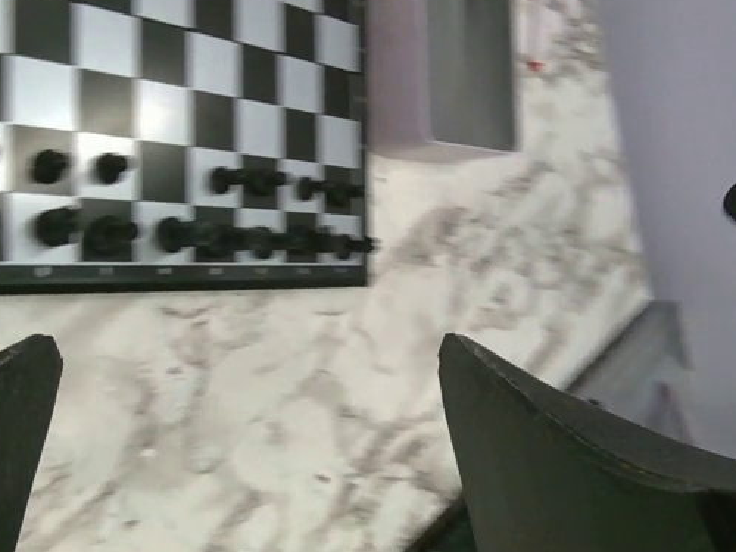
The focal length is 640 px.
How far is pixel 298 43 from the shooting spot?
39.0 centimetres

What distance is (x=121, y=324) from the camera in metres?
0.32

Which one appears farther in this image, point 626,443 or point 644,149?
point 644,149

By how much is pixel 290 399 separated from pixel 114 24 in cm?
24.3

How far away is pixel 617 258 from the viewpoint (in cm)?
74.0

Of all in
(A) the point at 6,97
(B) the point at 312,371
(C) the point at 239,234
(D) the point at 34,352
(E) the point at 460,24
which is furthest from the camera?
(E) the point at 460,24

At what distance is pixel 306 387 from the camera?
417 millimetres

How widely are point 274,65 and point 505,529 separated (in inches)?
12.78

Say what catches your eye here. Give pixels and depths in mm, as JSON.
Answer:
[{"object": "grey tray", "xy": [464, 40], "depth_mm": 532}]

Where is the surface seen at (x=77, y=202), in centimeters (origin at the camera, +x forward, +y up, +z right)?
(29.0, 3.5, -14.0)

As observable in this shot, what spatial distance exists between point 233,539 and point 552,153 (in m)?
0.46

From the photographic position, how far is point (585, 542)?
8.6cm

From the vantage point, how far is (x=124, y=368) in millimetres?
325

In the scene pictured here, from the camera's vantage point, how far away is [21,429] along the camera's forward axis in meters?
0.12

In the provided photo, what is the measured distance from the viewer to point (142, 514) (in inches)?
13.06

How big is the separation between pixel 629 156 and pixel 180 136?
1.947 ft

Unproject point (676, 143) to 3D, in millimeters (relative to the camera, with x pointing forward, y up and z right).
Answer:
(746, 146, 333)

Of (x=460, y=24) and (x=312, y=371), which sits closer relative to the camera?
(x=312, y=371)
